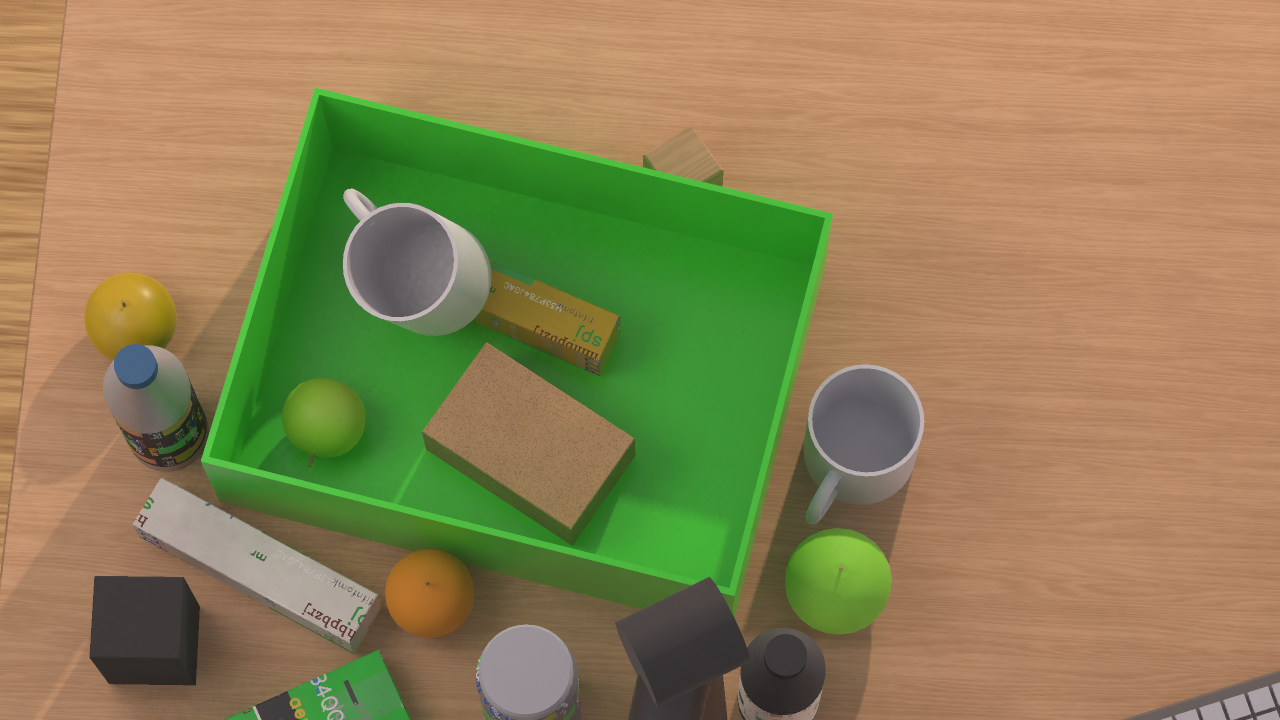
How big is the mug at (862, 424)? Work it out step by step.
Real span ≈ 10.5 cm
Edge pixels: (860, 365), (866, 503)
Apparent span = √((866 - 860)² + (503 - 365)²) = 138 px
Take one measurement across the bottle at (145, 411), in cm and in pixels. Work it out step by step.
Real span ≈ 6.1 cm
Edge pixels: (118, 425), (193, 388)
Apparent span = √((193 - 118)² + (425 - 388)²) = 84 px
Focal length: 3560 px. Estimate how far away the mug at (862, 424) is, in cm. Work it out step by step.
Distance from the camera = focal length · real span / apparent span = 3560 · 10.5 / 138 = 270.9 cm
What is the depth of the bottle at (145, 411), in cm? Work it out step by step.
Distance from the camera = focal length · real span / apparent span = 3560 · 6.1 / 84 = 258.5 cm
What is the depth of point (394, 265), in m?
2.702
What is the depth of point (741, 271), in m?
2.752
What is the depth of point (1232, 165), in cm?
277.9
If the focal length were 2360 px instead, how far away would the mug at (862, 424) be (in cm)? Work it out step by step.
Distance from the camera = focal length · real span / apparent span = 2360 · 10.5 / 138 = 179.6 cm
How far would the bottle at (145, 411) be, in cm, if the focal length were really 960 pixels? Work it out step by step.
Distance from the camera = focal length · real span / apparent span = 960 · 6.1 / 84 = 69.7 cm
